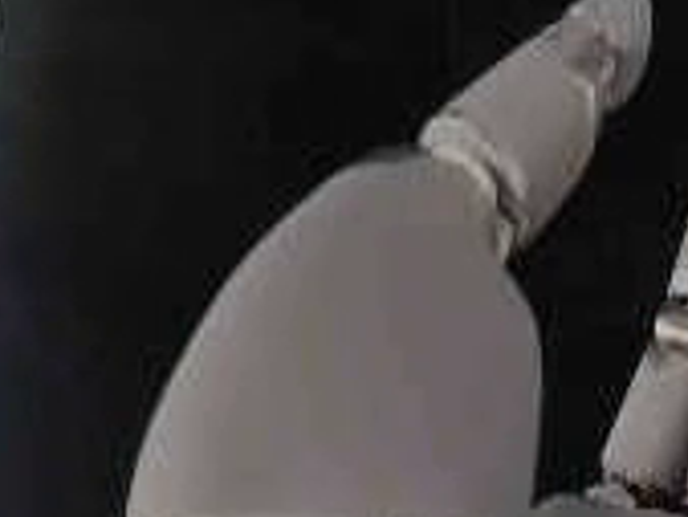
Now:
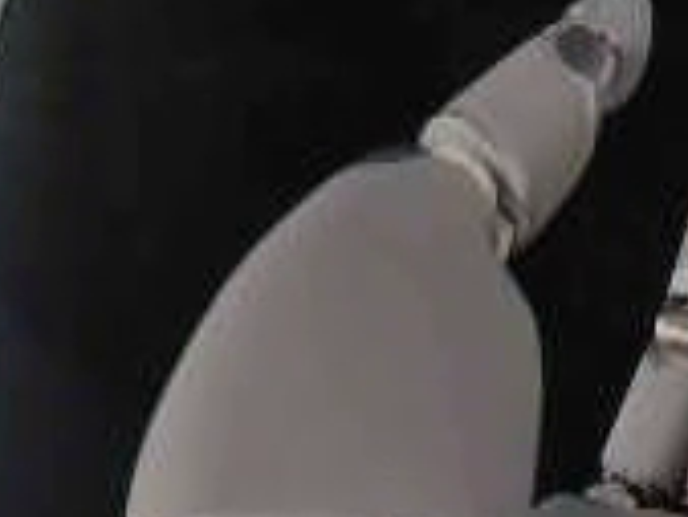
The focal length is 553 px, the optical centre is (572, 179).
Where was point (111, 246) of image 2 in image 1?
[109, 211]
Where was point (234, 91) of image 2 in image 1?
[233, 62]
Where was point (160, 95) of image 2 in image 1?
[160, 64]
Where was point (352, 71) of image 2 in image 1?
[350, 45]
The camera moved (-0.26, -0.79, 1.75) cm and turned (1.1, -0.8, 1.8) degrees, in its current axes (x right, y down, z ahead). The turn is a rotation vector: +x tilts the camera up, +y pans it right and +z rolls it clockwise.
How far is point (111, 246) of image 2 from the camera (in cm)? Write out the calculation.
In image 1: (109, 211)
Lens distortion: too large to triangulate
Estimated depth: about 71.0 cm
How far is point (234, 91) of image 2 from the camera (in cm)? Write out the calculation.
In image 1: (233, 62)
Lens distortion: too large to triangulate
Estimated depth: about 75.3 cm
